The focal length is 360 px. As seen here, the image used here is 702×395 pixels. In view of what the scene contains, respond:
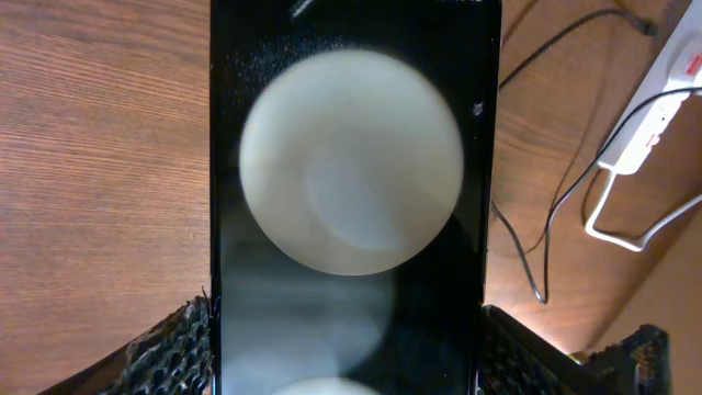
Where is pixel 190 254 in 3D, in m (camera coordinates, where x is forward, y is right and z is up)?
(0.262, -0.119, -0.041)

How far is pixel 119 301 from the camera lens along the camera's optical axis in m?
0.256

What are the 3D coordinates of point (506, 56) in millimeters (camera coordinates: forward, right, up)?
(301, 132, 121)

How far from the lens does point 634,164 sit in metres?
0.425

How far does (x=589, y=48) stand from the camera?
34.0 centimetres

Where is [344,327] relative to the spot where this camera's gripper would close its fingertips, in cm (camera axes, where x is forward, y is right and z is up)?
(0.3, -0.1, -0.2)

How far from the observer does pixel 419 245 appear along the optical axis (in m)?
0.094

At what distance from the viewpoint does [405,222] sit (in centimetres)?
9.2

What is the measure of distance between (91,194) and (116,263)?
54 millimetres

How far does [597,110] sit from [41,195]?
0.497 m

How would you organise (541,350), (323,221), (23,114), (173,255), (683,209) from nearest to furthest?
(541,350), (323,221), (23,114), (173,255), (683,209)

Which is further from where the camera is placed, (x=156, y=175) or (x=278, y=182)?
(x=156, y=175)

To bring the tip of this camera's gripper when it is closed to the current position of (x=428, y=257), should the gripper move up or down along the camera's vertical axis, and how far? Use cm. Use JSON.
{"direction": "up", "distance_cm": 1.8}

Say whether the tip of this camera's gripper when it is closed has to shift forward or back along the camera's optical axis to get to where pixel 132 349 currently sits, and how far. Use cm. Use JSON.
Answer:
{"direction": "back", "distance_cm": 2.9}

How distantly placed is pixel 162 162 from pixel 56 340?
0.507 ft

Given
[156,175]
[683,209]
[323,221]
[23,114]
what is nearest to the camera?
[323,221]

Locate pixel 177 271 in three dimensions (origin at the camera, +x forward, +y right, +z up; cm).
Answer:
(26.4, -13.0, -5.4)

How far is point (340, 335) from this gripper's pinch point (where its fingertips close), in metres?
0.006

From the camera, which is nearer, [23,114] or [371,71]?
[371,71]

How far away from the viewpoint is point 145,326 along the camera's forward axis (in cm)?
27.5

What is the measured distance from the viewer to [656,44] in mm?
380

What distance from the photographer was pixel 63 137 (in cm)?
19.6

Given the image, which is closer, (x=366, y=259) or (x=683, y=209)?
(x=366, y=259)

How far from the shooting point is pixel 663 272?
69.6 centimetres

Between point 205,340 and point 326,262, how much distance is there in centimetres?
3.5

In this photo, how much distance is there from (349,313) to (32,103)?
0.204m

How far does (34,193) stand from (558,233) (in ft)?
1.772
